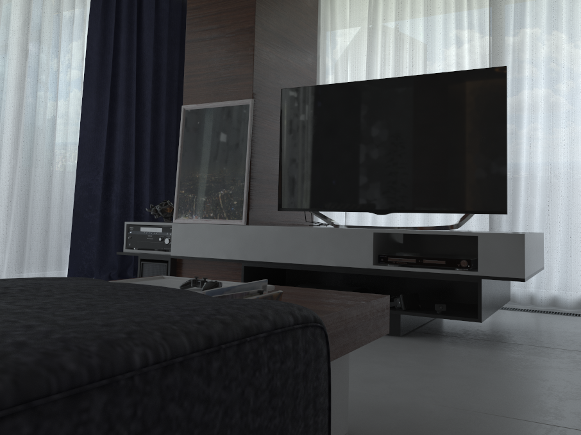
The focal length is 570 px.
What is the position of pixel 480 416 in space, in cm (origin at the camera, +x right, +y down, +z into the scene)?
(53, 56, 163)

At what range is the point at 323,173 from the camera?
3078 millimetres

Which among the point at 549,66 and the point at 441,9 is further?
the point at 441,9

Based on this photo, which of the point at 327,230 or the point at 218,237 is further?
the point at 218,237

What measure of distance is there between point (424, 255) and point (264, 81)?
1.35 meters

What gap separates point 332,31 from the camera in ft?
14.9

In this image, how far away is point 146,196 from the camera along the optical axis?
186 inches

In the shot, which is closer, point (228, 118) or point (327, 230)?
point (327, 230)

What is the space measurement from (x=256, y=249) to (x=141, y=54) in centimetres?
248

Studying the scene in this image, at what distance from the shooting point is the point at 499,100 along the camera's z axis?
264 centimetres

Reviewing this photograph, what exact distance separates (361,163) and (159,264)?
1.33 m

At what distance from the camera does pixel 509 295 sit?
10.5 feet

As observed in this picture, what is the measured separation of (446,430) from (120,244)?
11.7 ft

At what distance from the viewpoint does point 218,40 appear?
3.25 meters

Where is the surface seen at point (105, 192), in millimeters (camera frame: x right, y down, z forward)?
(-1444, -197, 4439)

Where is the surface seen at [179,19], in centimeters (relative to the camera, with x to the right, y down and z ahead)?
(-101, -180, 504)

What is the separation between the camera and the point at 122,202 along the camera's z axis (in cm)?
456

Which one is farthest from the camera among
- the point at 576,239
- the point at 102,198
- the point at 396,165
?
the point at 102,198

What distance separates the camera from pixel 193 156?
330cm

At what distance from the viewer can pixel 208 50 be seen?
329 cm

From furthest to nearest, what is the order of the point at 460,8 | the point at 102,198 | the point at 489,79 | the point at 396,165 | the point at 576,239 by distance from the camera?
the point at 102,198 > the point at 460,8 > the point at 576,239 > the point at 396,165 > the point at 489,79

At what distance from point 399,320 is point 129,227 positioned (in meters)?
1.80

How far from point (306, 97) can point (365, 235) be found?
90cm
